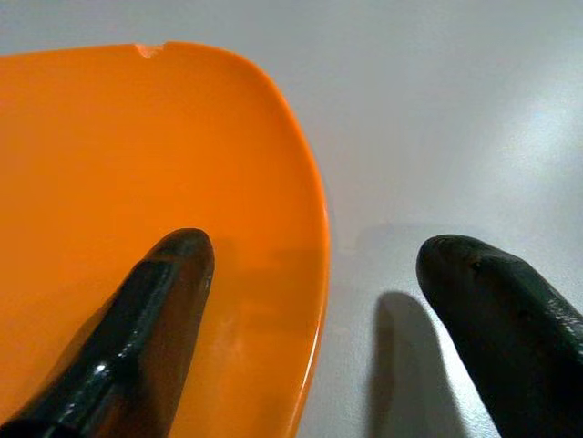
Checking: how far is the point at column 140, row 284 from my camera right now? 2.7 in from the camera.
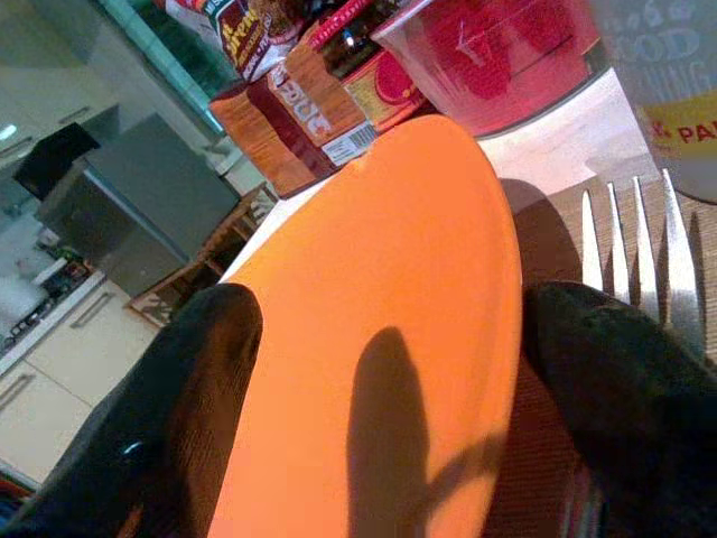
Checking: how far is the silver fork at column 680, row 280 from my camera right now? 4.2 in from the camera.
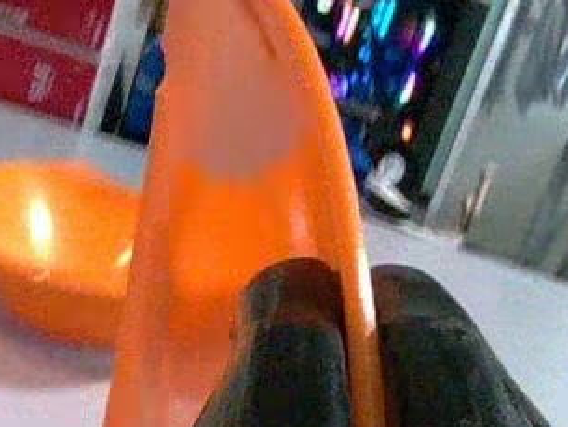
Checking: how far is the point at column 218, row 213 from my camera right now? 6.6 in from the camera.
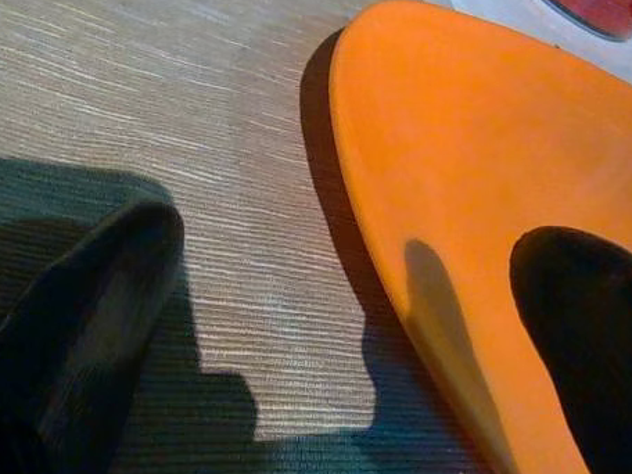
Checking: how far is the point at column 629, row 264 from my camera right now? 3.3 in from the camera.
